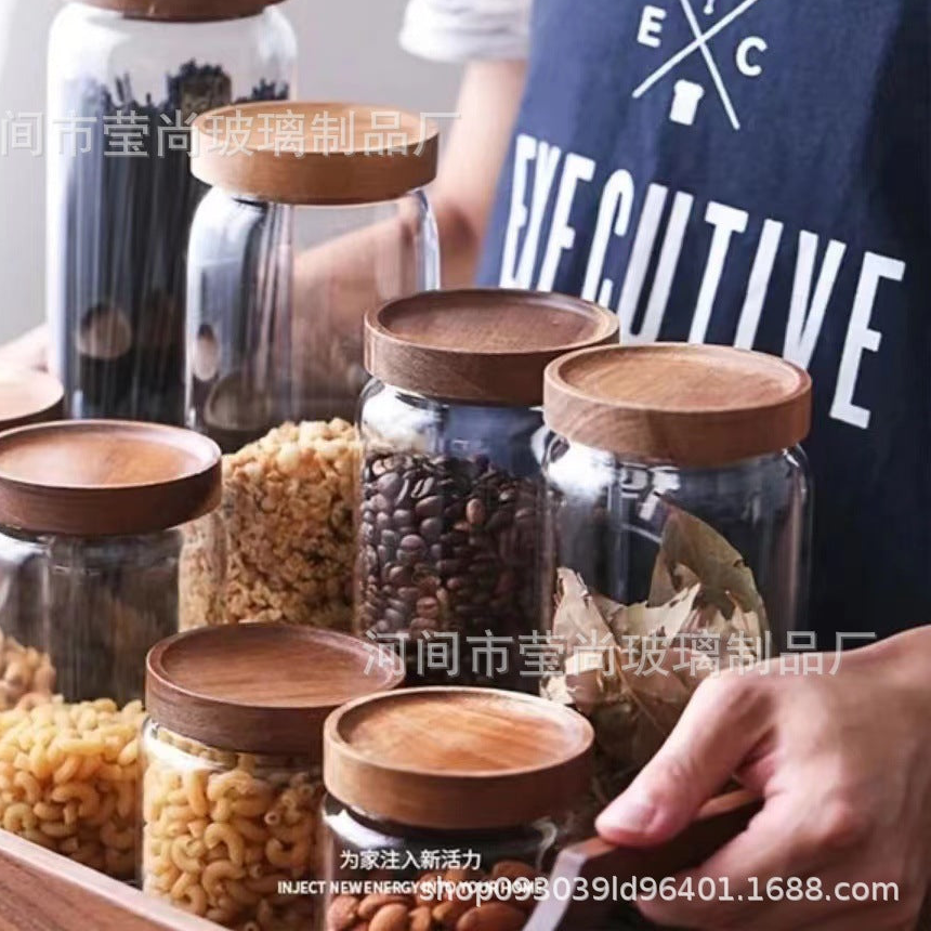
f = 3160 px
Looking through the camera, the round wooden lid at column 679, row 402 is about 116 centimeters away.
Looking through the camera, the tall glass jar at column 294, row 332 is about 137 centimeters away.
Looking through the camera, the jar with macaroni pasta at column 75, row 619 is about 127 centimeters away.
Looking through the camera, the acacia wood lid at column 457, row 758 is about 112 centimeters away.
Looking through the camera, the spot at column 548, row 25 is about 157 centimeters away.
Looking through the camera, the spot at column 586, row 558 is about 120 centimeters away.
